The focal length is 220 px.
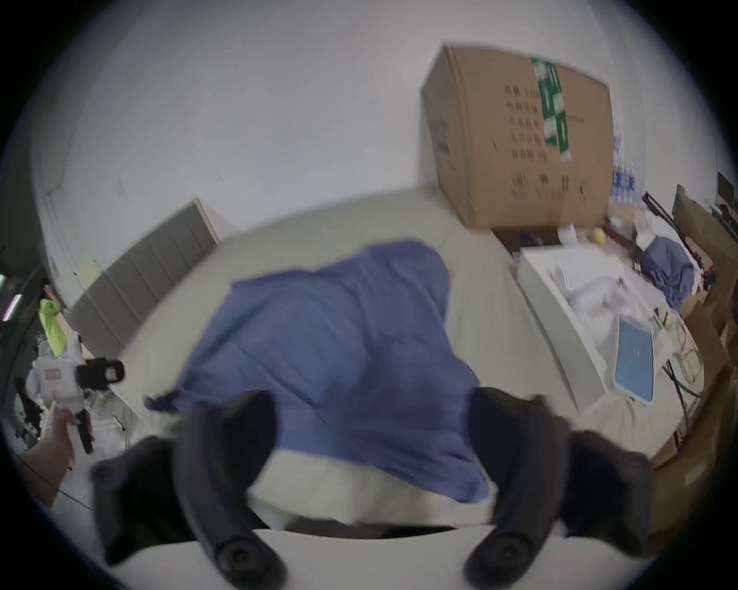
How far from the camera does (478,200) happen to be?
49.3 cm

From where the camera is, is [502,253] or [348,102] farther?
[348,102]

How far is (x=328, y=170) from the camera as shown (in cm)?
102.3

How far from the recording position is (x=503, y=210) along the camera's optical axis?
0.493m

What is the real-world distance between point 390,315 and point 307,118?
3.611 feet

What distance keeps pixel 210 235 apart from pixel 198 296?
846 mm

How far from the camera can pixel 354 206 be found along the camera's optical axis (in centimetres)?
96.3

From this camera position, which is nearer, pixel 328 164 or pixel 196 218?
pixel 328 164

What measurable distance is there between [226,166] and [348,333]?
4.434 ft

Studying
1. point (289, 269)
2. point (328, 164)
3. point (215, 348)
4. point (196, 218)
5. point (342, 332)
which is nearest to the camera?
point (342, 332)

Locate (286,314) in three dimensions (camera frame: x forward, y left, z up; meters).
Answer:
(0.452, 0.179, -0.041)

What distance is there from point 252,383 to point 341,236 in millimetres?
535

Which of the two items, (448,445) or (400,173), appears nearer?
(448,445)

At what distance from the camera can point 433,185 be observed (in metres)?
1.006

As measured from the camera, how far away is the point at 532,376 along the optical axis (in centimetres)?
22.8

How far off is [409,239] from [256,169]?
1052mm

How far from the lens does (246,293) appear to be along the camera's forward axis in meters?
0.575

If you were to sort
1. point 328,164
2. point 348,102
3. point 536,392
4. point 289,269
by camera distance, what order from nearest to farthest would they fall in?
point 536,392 → point 289,269 → point 348,102 → point 328,164

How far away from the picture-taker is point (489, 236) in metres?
0.513

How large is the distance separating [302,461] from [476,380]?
0.811 feet

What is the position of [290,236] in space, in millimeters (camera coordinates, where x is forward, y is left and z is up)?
(876, 335, 254)

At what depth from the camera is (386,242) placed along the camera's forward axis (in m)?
0.562

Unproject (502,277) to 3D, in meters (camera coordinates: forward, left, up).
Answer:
(0.384, -0.266, 0.035)
